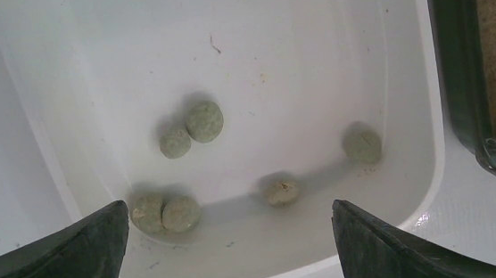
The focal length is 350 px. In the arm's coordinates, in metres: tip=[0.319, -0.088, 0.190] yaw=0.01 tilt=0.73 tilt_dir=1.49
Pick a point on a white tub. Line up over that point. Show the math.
White tub: pixel (308, 44)
Spot straight below the gripper: (216, 158)
Error right in the image ~ 0.083 m
Error up in the image ~ 0.100 m
Image right, in the arm's axes = (cos(yaw), sin(yaw)) = (cos(0.01), sin(0.01)) = (1.000, 0.010)
Image up, in the arm's axes = (-sin(yaw), cos(yaw)) = (-0.010, 1.000)
Move = error right * image right + error up * image up = 0.083 * (1.000, 0.010) + 0.100 * (-0.010, 1.000) = (0.082, 0.101) m
Goal = tip + move = (0.319, -0.088) + (0.082, 0.101) = (0.401, 0.013) m
Length of the move = sqrt(0.082**2 + 0.101**2) = 0.130 m
Lined up to begin with (within 0.02 m)? 0.130 >= 0.02, so no
